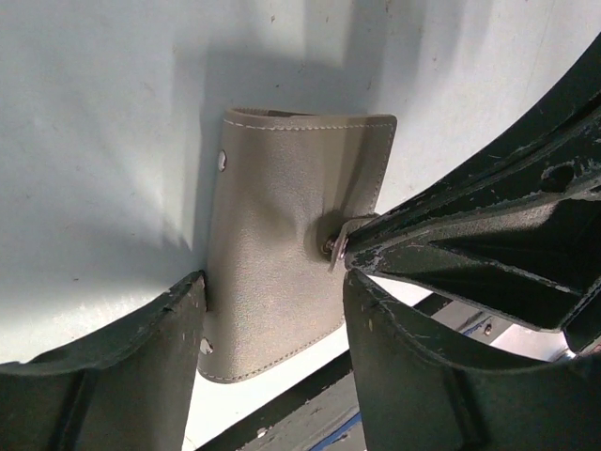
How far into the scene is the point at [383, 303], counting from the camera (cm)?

Estimated at 10.8cm.

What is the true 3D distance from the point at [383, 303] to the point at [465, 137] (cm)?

It's about 15.1cm.

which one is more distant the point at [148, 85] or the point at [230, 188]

The point at [230, 188] is further away.

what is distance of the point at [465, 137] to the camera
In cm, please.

The point at [465, 137] sits about 22.5cm away.

